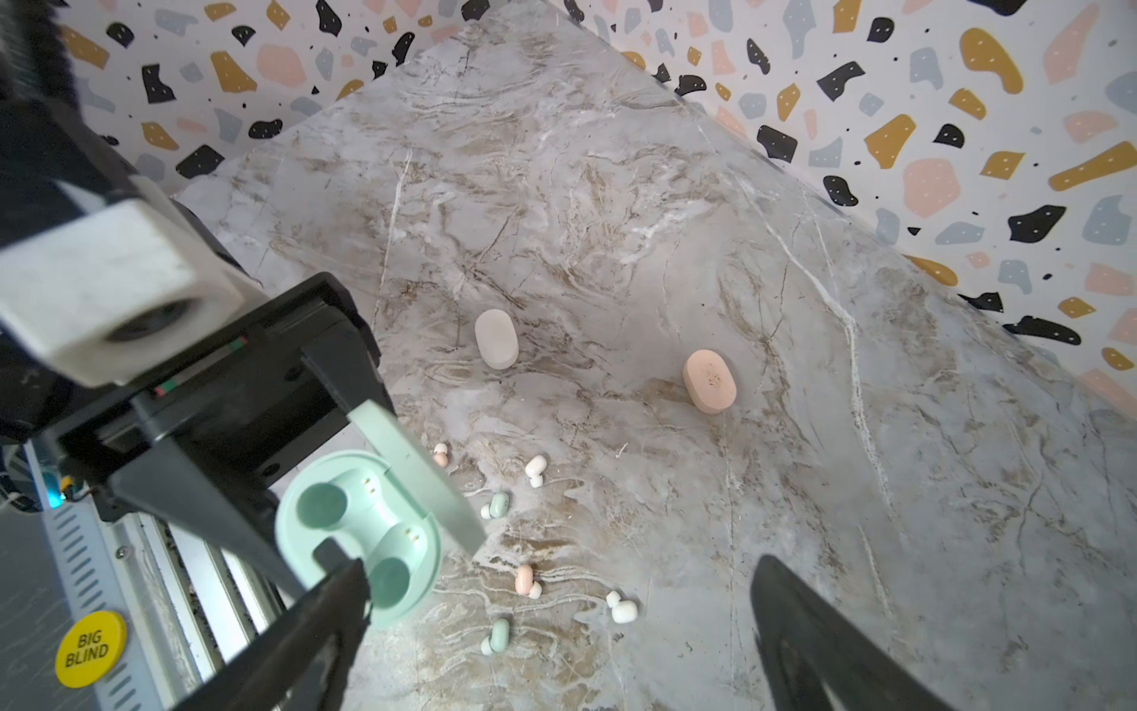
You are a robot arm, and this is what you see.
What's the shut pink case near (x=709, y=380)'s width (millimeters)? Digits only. 46
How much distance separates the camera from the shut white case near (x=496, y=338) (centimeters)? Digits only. 41.1
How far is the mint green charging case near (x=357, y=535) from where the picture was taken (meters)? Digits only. 0.132
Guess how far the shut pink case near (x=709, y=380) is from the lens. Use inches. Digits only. 15.3
